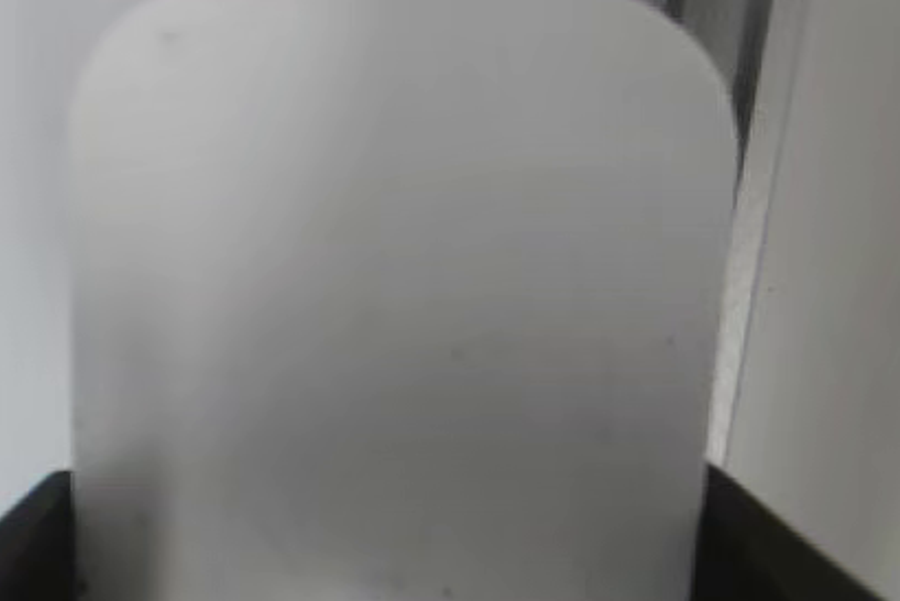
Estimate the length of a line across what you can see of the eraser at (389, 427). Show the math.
Actual size: about 6.0 cm
Edges: (75, 427), (705, 427)
Size in the image = 705 - 75 = 630 px
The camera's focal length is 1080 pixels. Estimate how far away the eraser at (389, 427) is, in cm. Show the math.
Distance = focal length * actual size / size in the image = 1080 * 6.0 / 630 = 10.3 cm
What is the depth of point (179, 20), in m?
0.096
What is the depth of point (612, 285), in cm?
10.0
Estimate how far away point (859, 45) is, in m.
0.158
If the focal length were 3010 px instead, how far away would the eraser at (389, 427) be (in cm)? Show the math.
Distance = focal length * actual size / size in the image = 3010 * 6.0 / 630 = 28.7 cm
